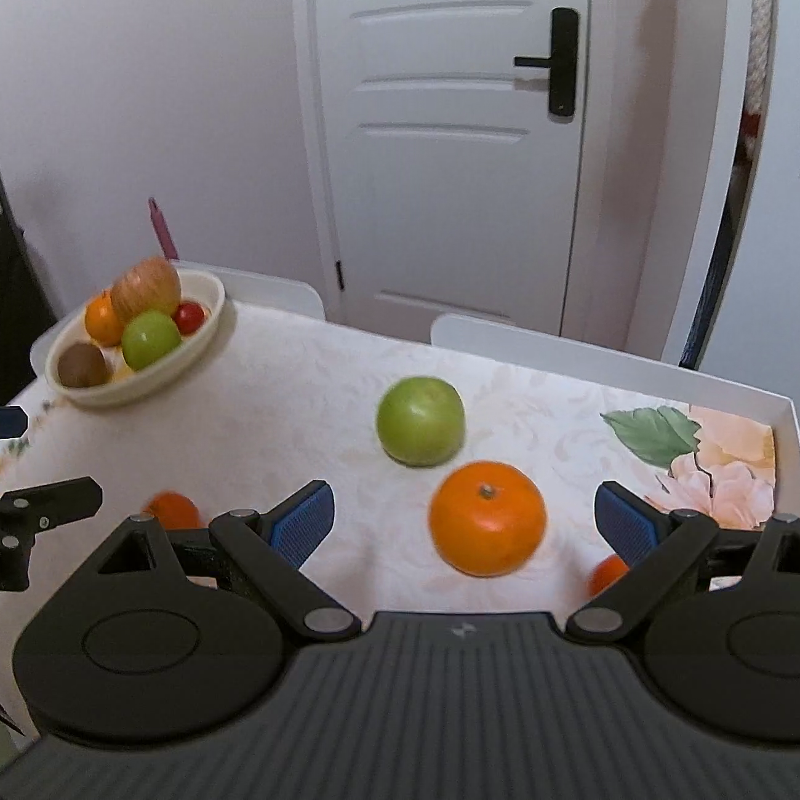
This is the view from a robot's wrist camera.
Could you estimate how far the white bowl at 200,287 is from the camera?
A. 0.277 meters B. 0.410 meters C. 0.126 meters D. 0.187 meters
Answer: B
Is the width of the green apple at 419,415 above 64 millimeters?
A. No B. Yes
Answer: A
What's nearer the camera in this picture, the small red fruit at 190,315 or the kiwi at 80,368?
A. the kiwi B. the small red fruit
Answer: A
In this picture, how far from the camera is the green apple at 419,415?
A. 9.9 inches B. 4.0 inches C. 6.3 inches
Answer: A
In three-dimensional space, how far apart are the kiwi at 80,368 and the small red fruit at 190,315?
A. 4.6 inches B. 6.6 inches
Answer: A
